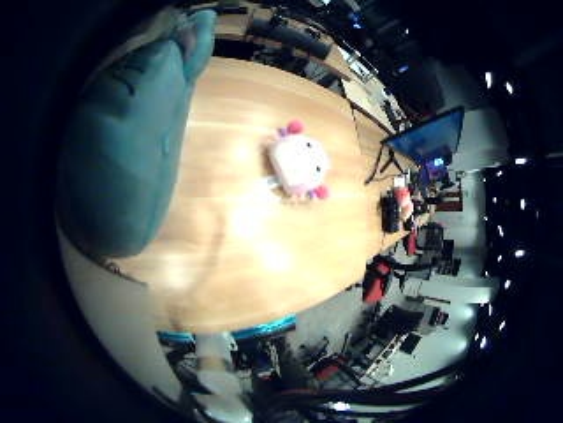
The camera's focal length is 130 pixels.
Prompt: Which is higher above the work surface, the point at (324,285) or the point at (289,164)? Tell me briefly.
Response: The one that's higher is the point at (289,164).

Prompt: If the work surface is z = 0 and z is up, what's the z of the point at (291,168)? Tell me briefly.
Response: The point at (291,168) is 7.2 centimeters above the work surface.

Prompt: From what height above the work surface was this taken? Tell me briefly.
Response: The camera is 27.9 centimeters above the work surface.

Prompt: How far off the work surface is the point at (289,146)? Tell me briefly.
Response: Relative to the work surface, the height of the point at (289,146) is 7.7 centimeters.

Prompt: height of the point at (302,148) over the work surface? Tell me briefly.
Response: Relative to the work surface, the height of the point at (302,148) is 8.7 centimeters.

